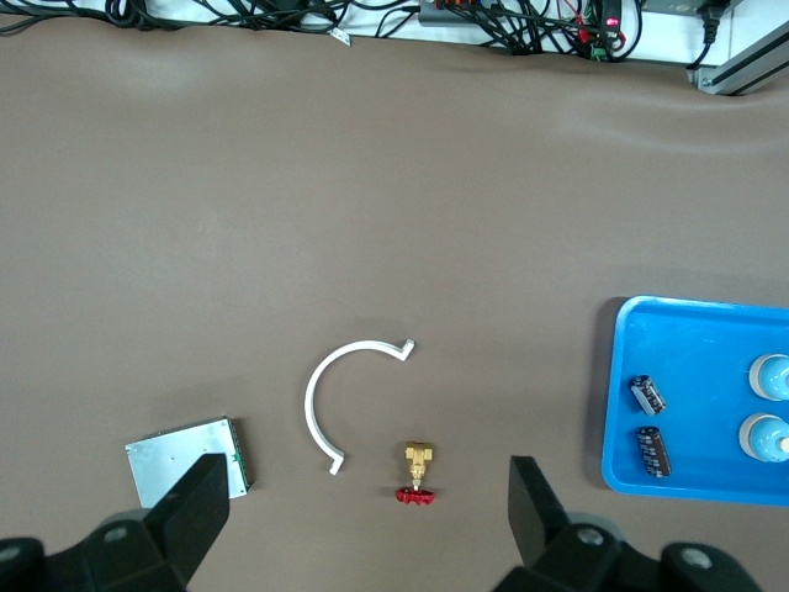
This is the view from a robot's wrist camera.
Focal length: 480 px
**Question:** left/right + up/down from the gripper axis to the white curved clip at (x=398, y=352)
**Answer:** 0.010m right, 0.042m down

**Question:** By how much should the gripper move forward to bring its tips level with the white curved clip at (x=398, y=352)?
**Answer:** approximately 0.448m

